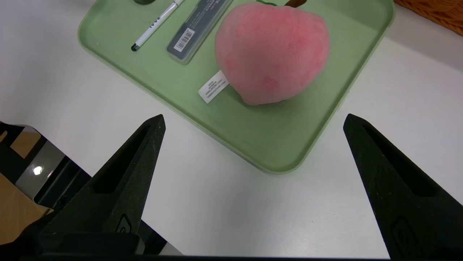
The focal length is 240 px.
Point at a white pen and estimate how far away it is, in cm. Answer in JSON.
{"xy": [152, 30], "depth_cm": 33.8}
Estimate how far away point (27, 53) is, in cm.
37.4
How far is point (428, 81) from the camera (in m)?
0.28
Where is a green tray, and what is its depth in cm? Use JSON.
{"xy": [270, 132], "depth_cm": 29.4}
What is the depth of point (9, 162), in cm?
46.3
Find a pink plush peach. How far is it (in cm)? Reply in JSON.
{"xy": [272, 38], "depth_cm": 22.3}
